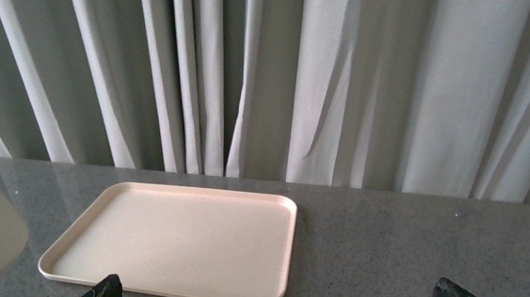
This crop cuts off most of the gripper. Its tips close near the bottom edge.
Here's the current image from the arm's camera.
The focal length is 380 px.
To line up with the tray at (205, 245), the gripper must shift left.
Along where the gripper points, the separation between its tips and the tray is 32.8 centimetres.
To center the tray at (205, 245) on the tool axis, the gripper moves 6.4 centimetres left and 22.9 centimetres down.
